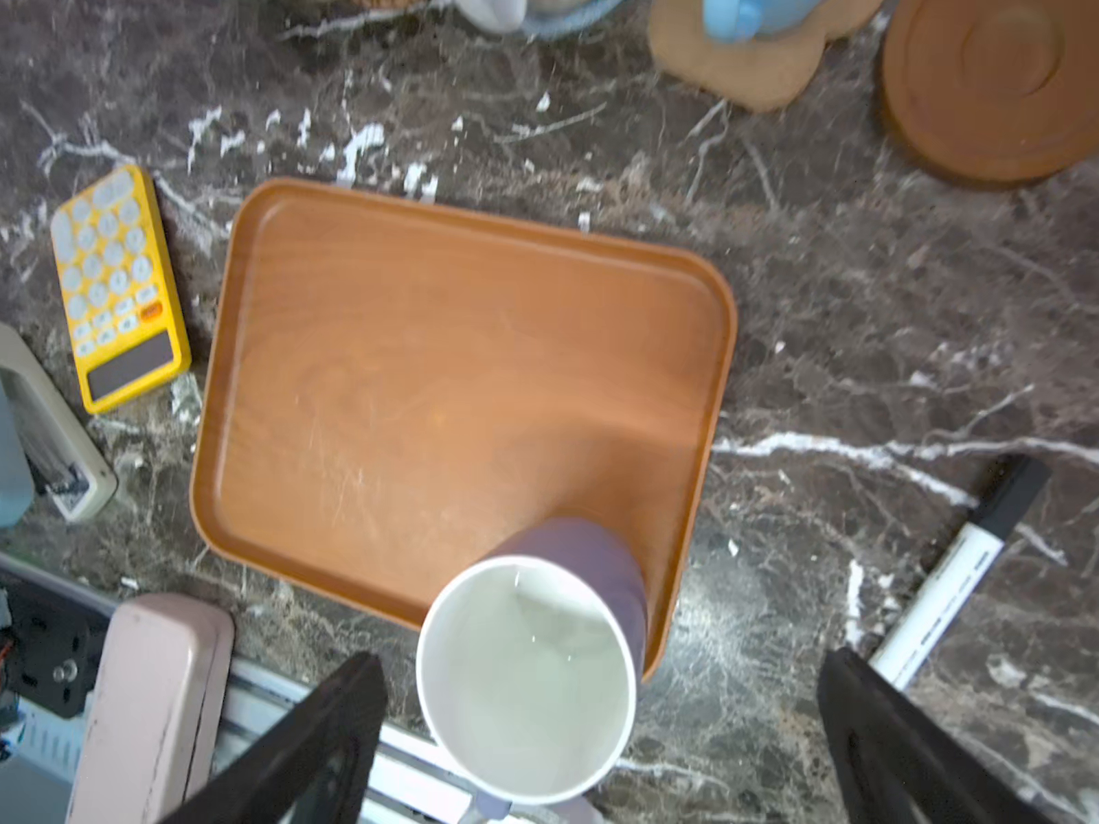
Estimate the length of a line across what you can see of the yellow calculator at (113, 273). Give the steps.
Real size: about 13.9 cm
Edges: (94, 184), (140, 393)
Size in the image = sqrt((140 - 94)^2 + (393 - 184)^2) = 214 px
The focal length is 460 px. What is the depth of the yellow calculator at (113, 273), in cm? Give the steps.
Distance from the camera = focal length * real size / size in the image = 460 * 13.9 / 214 = 29.9 cm
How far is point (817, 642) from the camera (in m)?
0.236
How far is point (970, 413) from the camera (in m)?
0.221
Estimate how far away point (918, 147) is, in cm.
21.3
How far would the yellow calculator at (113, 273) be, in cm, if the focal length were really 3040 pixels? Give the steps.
Distance from the camera = focal length * real size / size in the image = 3040 * 13.9 / 214 = 197.5 cm
